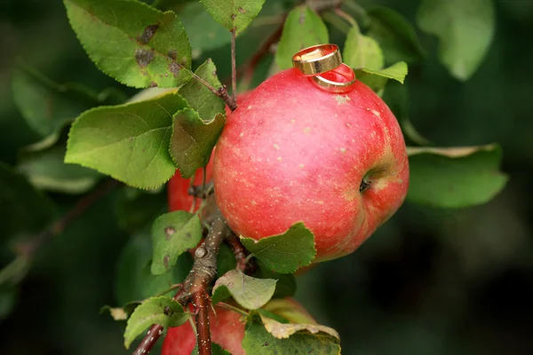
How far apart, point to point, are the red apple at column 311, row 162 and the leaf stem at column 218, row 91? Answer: Approximately 5.2 cm.
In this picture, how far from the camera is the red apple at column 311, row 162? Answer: Approximately 39.3 cm.
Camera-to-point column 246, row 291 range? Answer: Approximately 39.5 cm.
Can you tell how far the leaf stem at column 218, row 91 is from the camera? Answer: Approximately 41.1 cm.
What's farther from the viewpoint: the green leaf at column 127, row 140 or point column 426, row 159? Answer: Point column 426, row 159.
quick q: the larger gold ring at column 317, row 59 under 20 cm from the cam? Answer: No.
